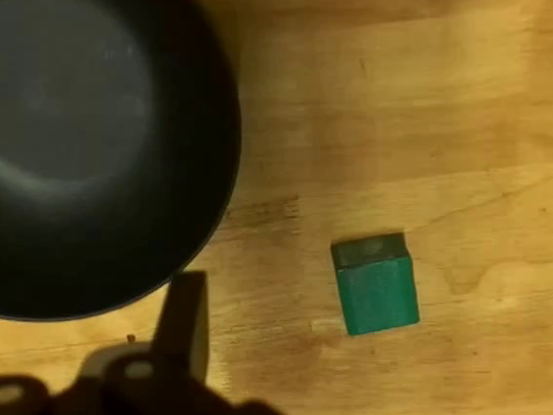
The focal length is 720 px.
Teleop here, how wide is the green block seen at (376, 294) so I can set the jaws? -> 0.039 m
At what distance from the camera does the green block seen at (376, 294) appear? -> 0.359 m
